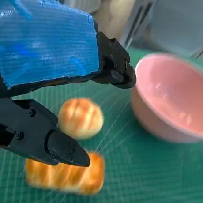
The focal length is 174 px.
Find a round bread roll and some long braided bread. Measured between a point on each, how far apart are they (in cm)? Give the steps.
Round bread roll: pixel (80, 118), depth ≈ 28.1 cm
Long braided bread: pixel (66, 175), depth ≈ 21.9 cm
Offset in the image plane ≈ 6.6 cm
Depth offset = 28.1 - 21.9 = 6.2 cm
Distance = √(offset in the image plane² + depth offset²) = √(6.6² + 6.2²) = 9.1 cm
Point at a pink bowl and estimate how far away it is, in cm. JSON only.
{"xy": [181, 97], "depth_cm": 40.8}
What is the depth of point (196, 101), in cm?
38.6
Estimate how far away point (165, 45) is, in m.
1.146
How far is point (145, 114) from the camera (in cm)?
29.1
